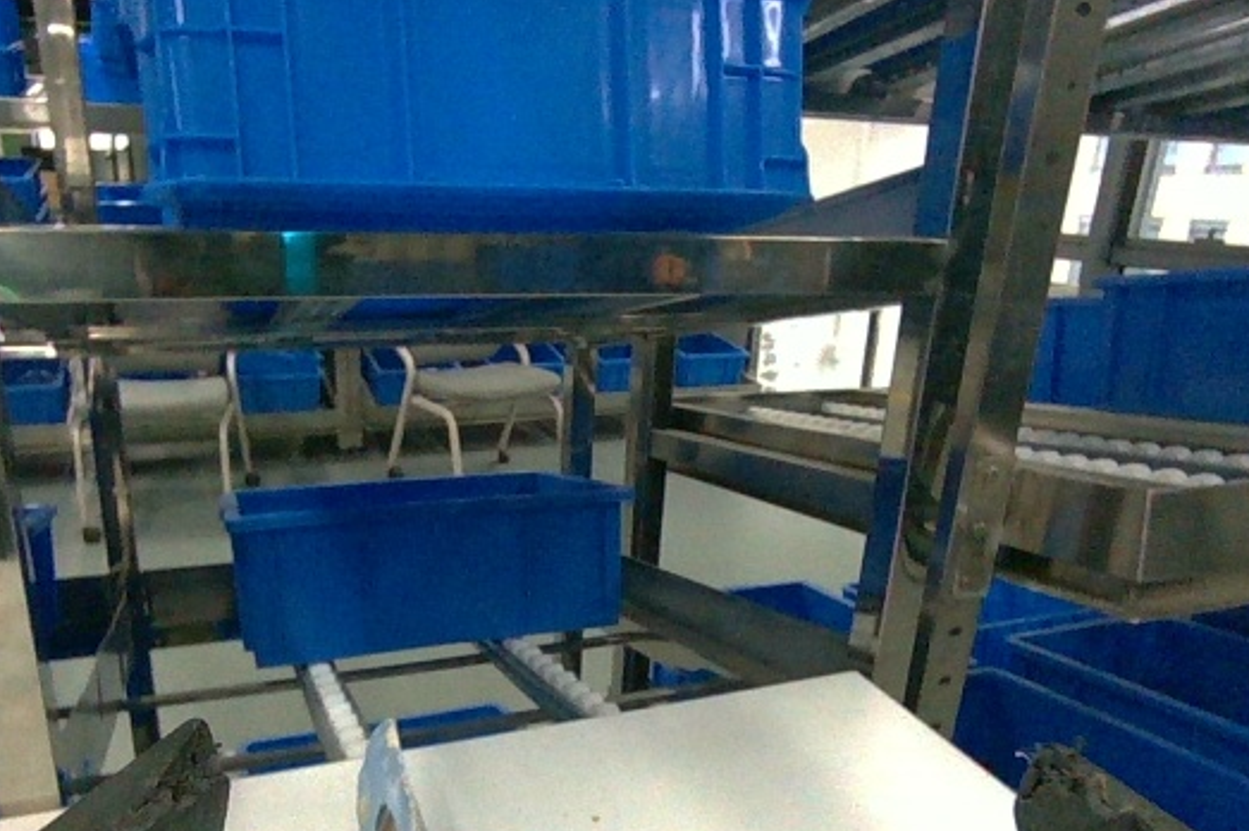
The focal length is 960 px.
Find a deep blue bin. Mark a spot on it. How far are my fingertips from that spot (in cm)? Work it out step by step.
Where the fingertips would meet: pixel (619, 757), depth ≈ 10.1 cm
Deep blue bin: pixel (333, 591), depth ≈ 106.8 cm
Forward = object depth - fingertip depth = 106.8 - 10.1 = 96.7 cm
Right of the fingertips ≈ -23.3 cm
Down from the fingertips ≈ 3.3 cm
Total distance = √(forward² + right² + down²) = √(96.7² + (-23.3)² + 3.3²) = 99.5 cm
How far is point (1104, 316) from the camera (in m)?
1.252
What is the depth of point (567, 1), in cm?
55.9
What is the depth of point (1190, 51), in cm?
128.6
